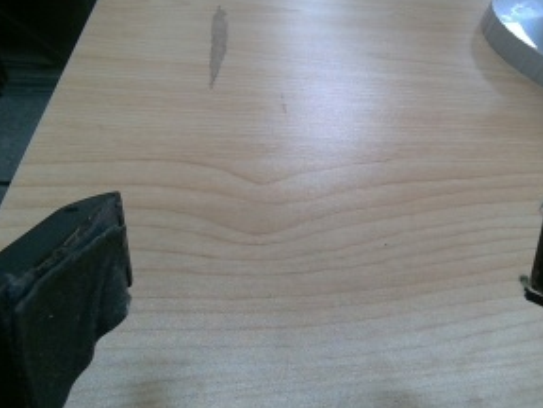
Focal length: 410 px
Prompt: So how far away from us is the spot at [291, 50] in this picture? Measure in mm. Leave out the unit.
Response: 236

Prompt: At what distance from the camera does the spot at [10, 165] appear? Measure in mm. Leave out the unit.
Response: 1103

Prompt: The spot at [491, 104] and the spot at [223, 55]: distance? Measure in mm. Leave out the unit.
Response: 149

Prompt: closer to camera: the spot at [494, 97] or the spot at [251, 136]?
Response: spot at [251, 136]

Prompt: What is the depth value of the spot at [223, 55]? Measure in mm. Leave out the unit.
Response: 225

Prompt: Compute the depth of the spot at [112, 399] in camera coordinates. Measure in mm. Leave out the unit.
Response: 107

